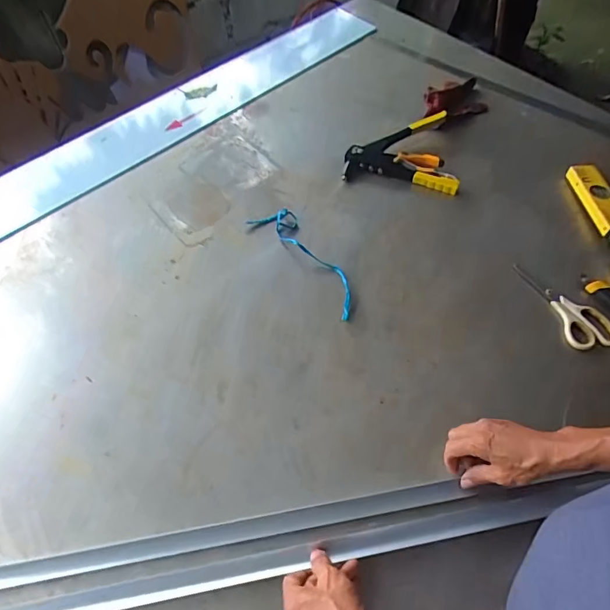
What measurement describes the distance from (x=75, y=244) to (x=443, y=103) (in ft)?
2.88

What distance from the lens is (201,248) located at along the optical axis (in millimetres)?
829

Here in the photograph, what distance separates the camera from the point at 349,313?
735mm

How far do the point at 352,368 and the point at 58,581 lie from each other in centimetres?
47.4

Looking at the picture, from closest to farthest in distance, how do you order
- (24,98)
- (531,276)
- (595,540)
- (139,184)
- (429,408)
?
(595,540) → (429,408) → (531,276) → (139,184) → (24,98)

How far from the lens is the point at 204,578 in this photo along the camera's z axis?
1.745 ft

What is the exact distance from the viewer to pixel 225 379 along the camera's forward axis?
0.68m

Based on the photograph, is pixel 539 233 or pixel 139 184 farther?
pixel 139 184

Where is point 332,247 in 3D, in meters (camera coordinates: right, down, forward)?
(0.049, -0.104, 0.785)

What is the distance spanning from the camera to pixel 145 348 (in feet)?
2.34

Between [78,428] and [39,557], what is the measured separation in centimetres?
16.4

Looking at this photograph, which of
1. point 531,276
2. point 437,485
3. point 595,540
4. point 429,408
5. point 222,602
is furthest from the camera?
point 531,276

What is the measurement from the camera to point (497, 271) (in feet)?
2.50

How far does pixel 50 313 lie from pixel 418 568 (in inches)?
26.92

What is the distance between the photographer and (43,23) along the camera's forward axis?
1320 mm

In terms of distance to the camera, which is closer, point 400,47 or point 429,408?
point 429,408

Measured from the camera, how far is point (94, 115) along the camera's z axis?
162.2cm

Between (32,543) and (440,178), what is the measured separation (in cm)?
89.3

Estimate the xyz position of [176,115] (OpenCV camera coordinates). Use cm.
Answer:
(-29.7, -43.9, 100.7)

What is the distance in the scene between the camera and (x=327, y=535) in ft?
1.83

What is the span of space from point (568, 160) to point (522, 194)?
11.9 cm

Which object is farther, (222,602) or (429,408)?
(429,408)

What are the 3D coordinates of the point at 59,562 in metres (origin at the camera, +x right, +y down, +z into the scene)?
(-0.310, 0.325, 0.549)
